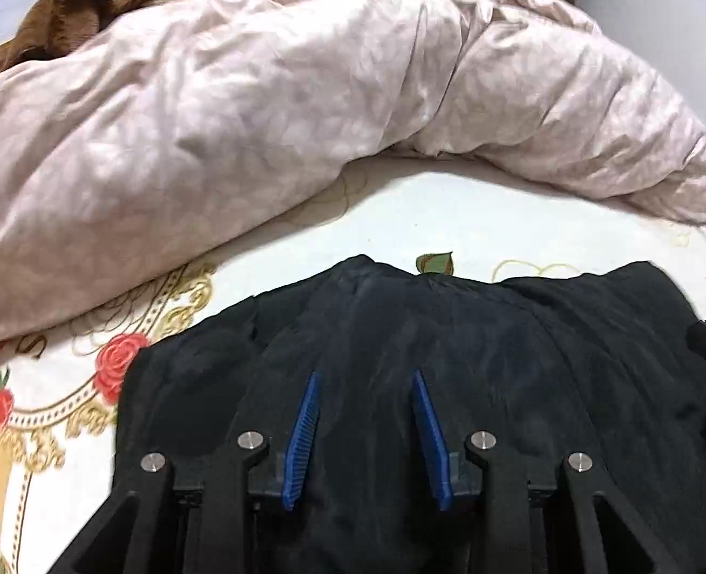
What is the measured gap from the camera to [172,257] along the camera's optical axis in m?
0.256

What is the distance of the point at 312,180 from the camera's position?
0.983ft

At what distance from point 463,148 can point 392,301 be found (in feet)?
1.025

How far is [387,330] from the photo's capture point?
14.8 centimetres

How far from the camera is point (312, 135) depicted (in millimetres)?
260

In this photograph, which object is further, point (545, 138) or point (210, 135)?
point (545, 138)

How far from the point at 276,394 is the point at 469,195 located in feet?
1.143

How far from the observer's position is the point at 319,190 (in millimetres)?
336

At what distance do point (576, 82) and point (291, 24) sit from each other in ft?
1.097

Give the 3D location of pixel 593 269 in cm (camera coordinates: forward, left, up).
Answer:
(29.2, -26.1, 2.0)

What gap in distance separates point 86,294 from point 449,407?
29.0 centimetres

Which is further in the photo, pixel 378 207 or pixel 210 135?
pixel 378 207

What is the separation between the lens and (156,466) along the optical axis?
61mm

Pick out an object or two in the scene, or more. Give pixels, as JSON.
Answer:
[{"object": "black garment", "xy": [475, 379]}]

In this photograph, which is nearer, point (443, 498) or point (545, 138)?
point (443, 498)

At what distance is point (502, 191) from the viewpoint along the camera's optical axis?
1.251ft

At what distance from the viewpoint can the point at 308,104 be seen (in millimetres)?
243

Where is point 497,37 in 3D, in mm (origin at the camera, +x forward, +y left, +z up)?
(286, -169, 299)
